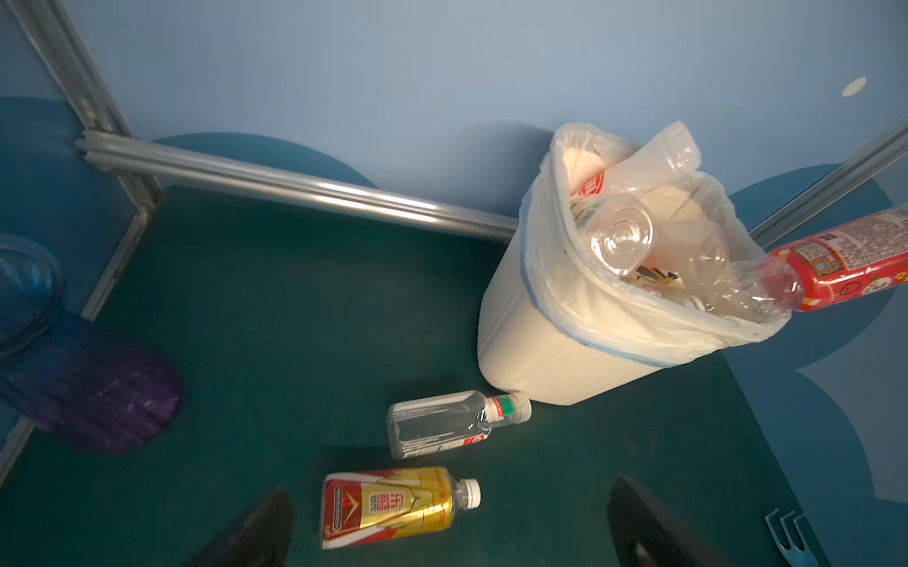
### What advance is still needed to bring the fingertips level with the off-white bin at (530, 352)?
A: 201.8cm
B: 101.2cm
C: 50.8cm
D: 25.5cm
D

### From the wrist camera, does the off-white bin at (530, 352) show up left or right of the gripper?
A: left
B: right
B

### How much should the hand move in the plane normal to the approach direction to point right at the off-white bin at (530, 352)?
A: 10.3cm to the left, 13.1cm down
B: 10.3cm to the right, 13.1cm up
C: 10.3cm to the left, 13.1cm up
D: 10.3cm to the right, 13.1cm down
D

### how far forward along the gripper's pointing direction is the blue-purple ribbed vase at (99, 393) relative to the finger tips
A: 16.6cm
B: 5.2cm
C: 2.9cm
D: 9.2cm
A

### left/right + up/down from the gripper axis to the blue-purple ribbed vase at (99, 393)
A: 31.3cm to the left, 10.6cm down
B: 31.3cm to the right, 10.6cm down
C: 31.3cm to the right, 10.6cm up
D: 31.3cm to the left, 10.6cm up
A

